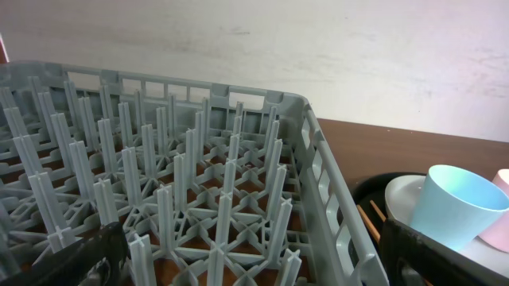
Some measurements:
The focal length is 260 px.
Is the plate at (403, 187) positioned less than 900 mm from the arm's fingertips? Write 1 for yes and 0 for no.
1
In the direction the gripper is pointing, how far off is the blue cup (mm)?
140 mm.
Estimate how far the blue cup sits to the left or right of the gripper tips. (Unit: mm)
215 mm to the right.
